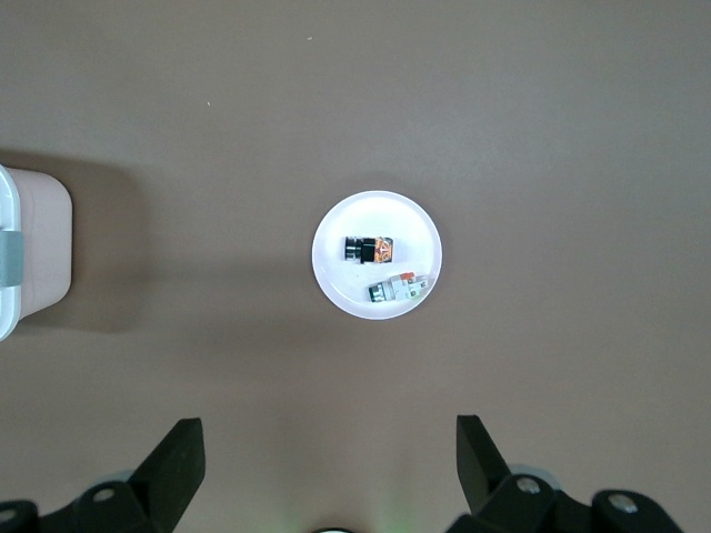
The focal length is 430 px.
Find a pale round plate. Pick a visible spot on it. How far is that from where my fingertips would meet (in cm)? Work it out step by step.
Where the fingertips would meet: at (329, 424), depth ≈ 16.4 cm
Pale round plate: at (373, 213), depth ≈ 61.5 cm
Forward = object depth − fingertip depth = 61.5 − 16.4 = 45.1 cm
Right of the fingertips ≈ 3.3 cm
Down from the fingertips ≈ -13.8 cm
Total distance = √(forward² + right² + down²) = √(45.1² + 3.3² + (-13.8)²) = 47.3 cm
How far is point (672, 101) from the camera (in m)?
0.584
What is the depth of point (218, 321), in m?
0.651
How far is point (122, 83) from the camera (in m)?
0.601
